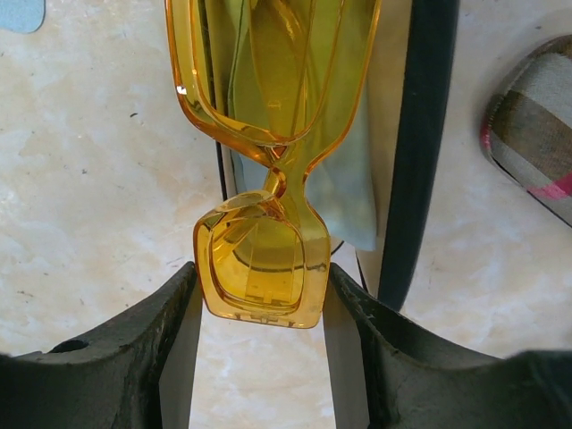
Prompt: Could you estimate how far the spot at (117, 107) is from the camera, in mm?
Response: about 172 millimetres

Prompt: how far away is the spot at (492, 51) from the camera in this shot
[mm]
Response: about 169 millimetres

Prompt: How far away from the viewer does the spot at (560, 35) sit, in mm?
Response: about 168 millimetres

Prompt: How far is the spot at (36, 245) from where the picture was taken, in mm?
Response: about 205 millimetres

